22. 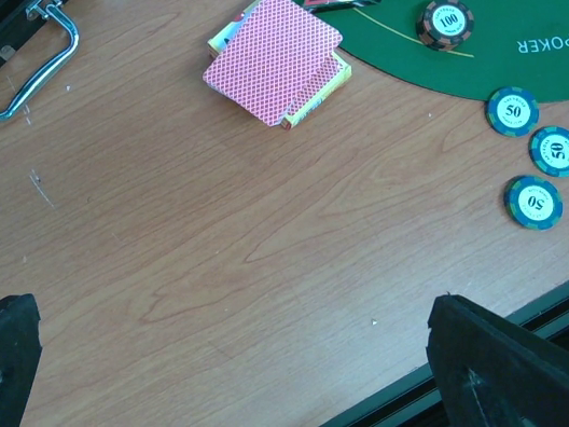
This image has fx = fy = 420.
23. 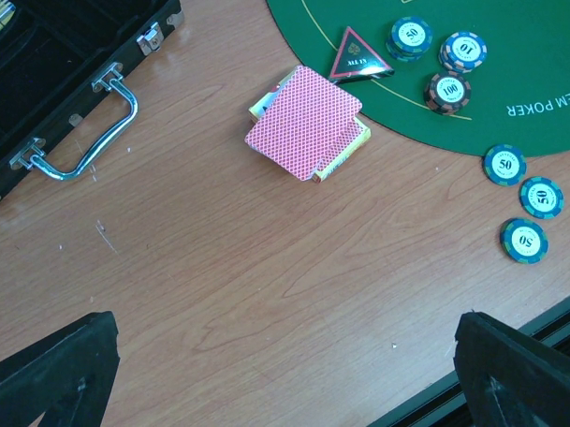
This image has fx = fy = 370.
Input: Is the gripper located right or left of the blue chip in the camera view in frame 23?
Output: Left.
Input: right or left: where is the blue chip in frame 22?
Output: Right.
